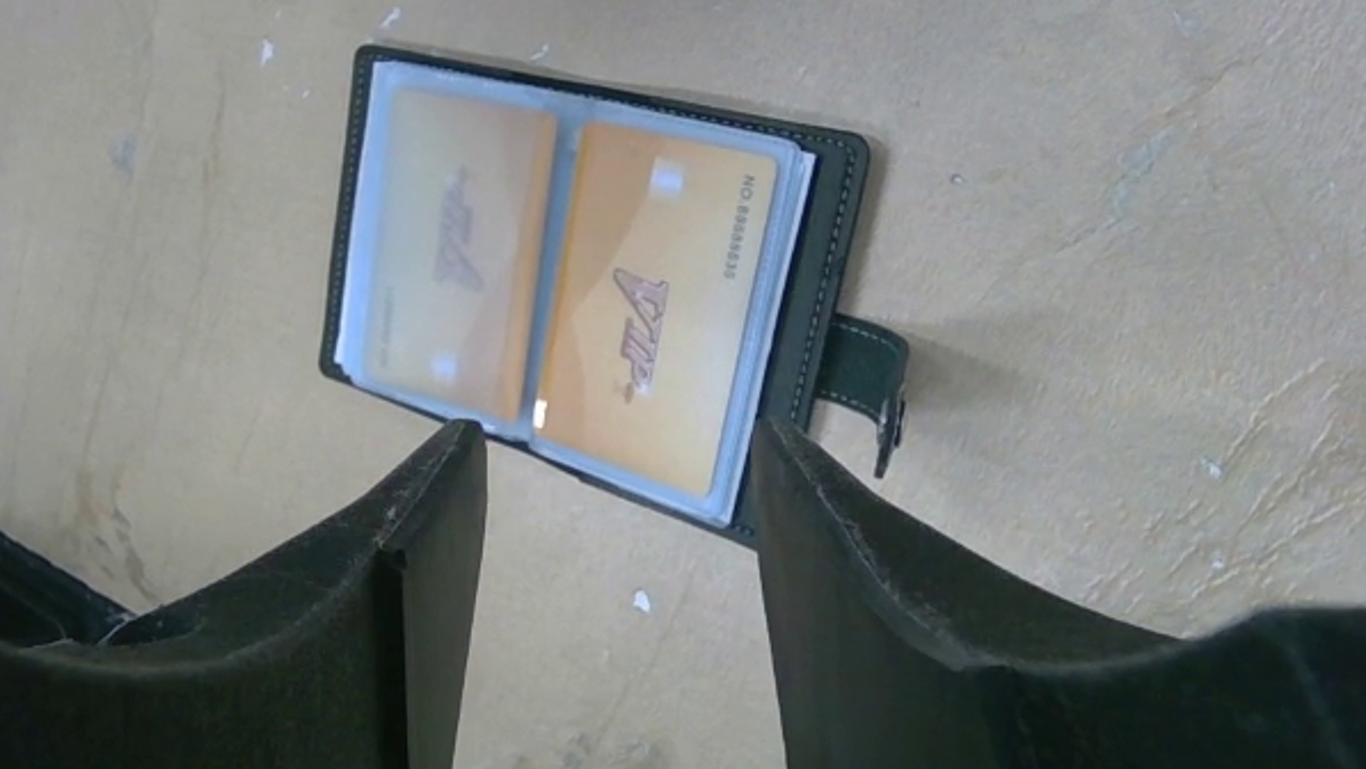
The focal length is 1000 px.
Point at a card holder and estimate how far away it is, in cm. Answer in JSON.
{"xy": [591, 234], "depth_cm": 26.1}
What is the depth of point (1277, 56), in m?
0.189
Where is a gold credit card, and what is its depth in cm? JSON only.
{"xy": [671, 195], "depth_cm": 24.7}
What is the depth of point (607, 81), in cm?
26.1
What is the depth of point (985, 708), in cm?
5.4
